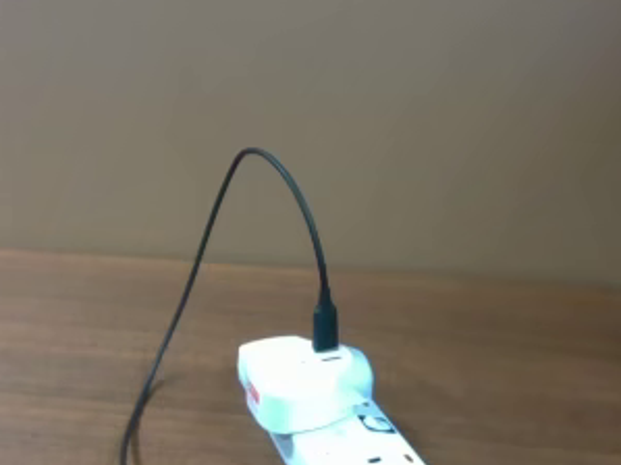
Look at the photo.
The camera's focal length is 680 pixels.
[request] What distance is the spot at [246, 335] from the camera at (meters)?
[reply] Roughly 0.512 m from the viewpoint.
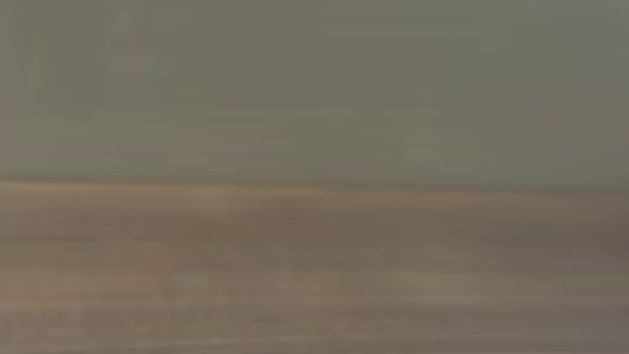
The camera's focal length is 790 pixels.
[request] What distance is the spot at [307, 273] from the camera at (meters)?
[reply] Roughly 0.536 m from the viewpoint.
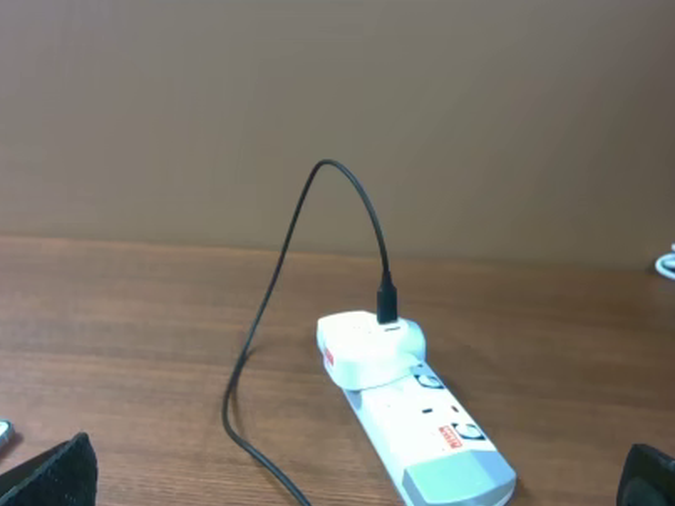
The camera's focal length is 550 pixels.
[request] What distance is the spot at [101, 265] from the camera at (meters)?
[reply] Roughly 0.603 m from the viewpoint.
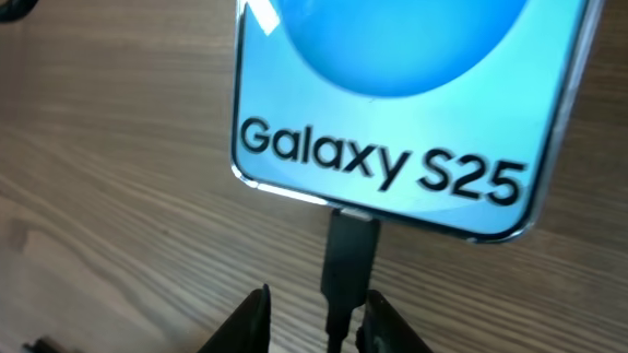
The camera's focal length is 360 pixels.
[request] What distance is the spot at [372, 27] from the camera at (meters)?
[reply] Roughly 0.072 m from the viewpoint.
